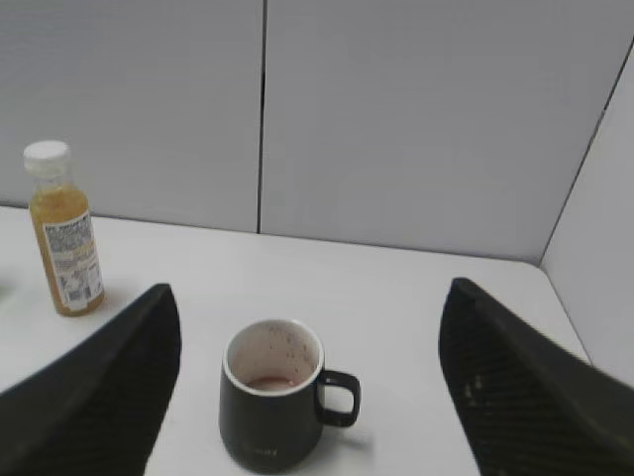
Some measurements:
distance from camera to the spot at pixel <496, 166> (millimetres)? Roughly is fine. 587
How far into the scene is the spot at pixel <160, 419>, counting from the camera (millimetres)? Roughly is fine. 107
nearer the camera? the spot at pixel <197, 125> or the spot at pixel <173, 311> spot at pixel <173, 311>
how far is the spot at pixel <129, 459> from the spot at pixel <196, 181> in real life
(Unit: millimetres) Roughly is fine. 565
